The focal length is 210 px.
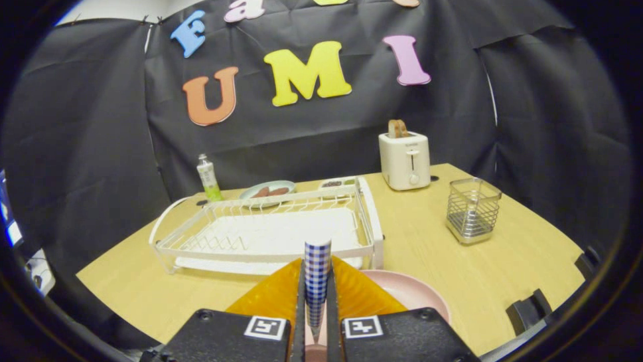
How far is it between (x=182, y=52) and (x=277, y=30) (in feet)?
1.795

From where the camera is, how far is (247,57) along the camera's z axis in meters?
0.780

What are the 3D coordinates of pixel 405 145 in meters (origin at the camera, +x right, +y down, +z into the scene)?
(0.228, -0.110, 0.543)

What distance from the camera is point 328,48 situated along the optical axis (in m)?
0.765

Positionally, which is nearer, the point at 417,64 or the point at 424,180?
the point at 424,180

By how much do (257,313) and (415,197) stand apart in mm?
553

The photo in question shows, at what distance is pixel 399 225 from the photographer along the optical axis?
0.422 m

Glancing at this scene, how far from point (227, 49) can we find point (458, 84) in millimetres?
1125

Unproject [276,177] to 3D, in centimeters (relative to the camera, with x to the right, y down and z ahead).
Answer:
(-20.0, -1.6, 93.8)

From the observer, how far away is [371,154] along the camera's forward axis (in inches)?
34.75

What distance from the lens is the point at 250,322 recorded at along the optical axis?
0.060 m

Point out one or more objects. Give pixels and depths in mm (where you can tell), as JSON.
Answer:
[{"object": "small green bottle", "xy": [208, 178], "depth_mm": 682}, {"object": "table", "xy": [503, 277]}, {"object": "orange mat", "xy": [278, 293], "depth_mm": 95}, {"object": "small dish", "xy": [335, 184]}]

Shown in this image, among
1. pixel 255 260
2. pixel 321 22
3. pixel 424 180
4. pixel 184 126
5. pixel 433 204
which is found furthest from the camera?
pixel 184 126

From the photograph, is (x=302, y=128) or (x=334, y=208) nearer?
(x=334, y=208)

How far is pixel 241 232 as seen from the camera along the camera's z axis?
0.462 metres

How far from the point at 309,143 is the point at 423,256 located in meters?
0.704

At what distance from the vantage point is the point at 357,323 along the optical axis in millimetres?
62

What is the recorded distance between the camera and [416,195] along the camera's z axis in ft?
1.841
